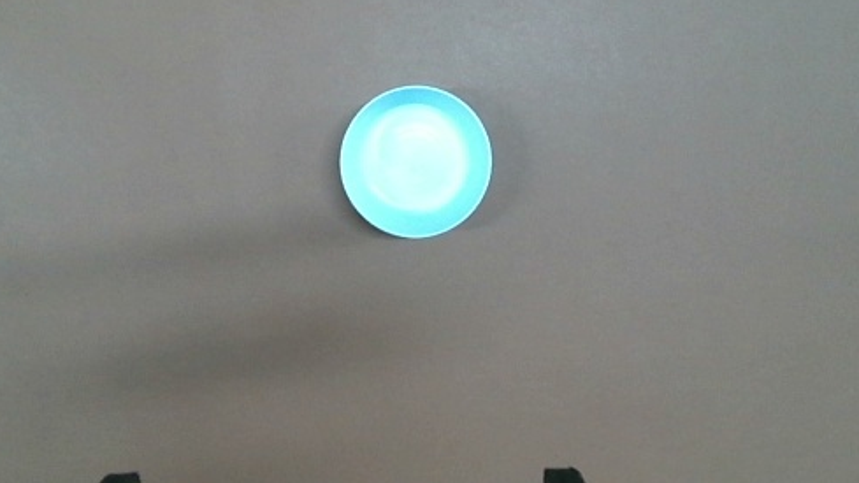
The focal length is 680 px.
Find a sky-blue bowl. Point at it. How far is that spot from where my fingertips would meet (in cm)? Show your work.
Where the fingertips would meet: pixel (344, 482), depth ≈ 16.4 cm
Sky-blue bowl: pixel (415, 164), depth ≈ 57.3 cm
Forward = object depth − fingertip depth = 57.3 − 16.4 = 40.9 cm
Right of the fingertips ≈ 3.3 cm
Down from the fingertips ≈ -11.9 cm
Straight-line distance = √(forward² + right² + down²) = √(40.9² + 3.3² + (-11.9)²) = 42.7 cm
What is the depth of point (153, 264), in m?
0.597
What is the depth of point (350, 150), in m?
0.562
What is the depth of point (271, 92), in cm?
57.1
